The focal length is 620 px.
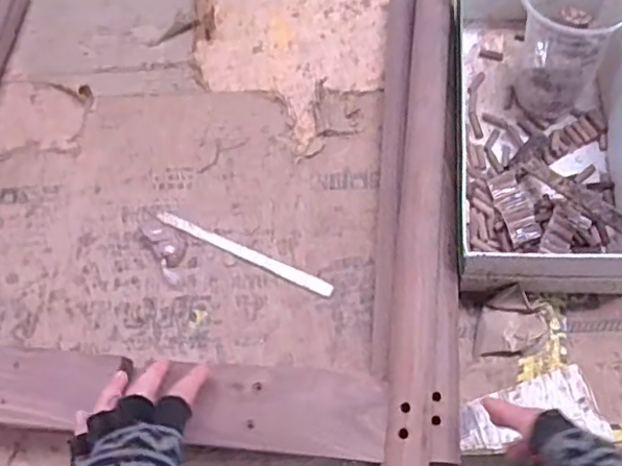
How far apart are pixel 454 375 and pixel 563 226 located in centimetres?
19.7

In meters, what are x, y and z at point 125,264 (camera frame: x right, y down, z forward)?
(-0.196, 0.034, 0.699)

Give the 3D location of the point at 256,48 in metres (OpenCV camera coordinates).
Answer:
(-0.066, -0.231, 0.790)

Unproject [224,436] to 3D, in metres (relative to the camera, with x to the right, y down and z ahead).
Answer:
(-0.070, 0.169, 0.529)

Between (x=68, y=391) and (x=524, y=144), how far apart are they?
50.9 centimetres

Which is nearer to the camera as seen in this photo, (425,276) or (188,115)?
(425,276)

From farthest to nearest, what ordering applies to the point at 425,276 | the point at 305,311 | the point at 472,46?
the point at 472,46, the point at 305,311, the point at 425,276

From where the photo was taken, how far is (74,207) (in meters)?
0.736

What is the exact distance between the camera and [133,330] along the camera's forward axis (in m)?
0.671

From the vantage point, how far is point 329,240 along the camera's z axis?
0.682 meters

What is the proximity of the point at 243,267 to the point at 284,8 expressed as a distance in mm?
350

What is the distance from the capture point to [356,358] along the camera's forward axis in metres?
0.626

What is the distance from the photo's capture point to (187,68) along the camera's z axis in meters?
0.785

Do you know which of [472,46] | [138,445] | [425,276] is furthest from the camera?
[472,46]

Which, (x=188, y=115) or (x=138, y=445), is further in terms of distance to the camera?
(x=188, y=115)

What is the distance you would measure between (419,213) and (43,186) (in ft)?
1.443

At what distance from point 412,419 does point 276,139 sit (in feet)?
1.217

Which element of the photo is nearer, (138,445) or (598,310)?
(138,445)

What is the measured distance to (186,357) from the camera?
65.3cm

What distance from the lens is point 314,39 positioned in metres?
0.785

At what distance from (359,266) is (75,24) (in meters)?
0.494

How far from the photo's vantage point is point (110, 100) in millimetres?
781

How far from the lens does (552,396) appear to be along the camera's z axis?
583 mm
